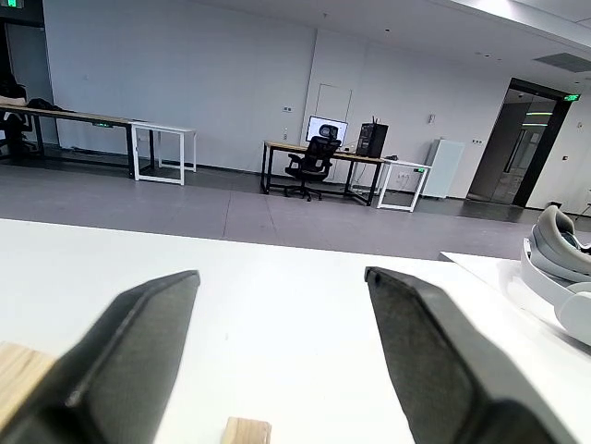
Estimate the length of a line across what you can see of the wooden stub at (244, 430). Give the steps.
Real span ≈ 2.6 cm
Edges: (223, 430), (271, 430)
Apparent span = 271 − 223 = 48 px
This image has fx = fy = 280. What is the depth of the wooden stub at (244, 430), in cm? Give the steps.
Depth = focal length × real span / apparent span = 280 × 2.6 / 48 = 15.2 cm
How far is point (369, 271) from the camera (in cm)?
9.8
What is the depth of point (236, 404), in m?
0.18
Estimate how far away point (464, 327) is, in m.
0.06
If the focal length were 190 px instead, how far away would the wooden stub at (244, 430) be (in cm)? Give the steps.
Depth = focal length × real span / apparent span = 190 × 2.6 / 48 = 10.3 cm
